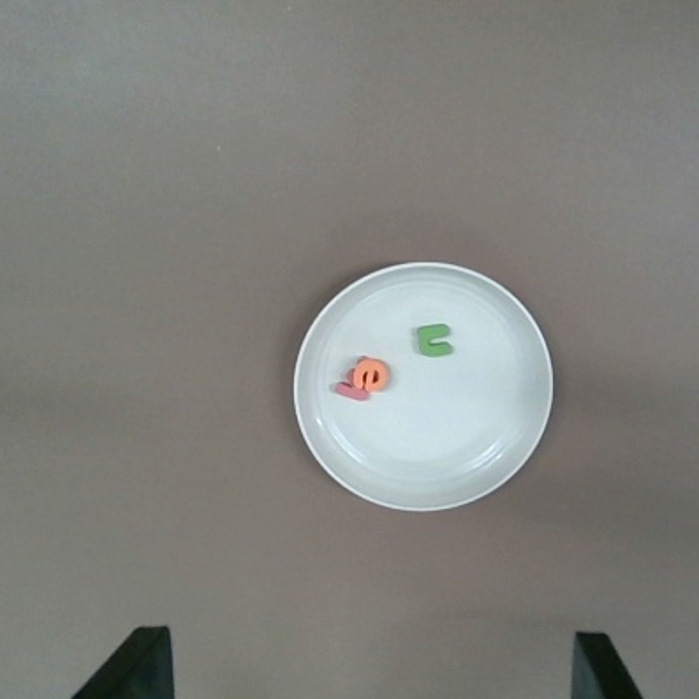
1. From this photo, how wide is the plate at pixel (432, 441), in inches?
It measures about 8 inches.
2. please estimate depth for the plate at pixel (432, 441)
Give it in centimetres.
Close to 56 centimetres.
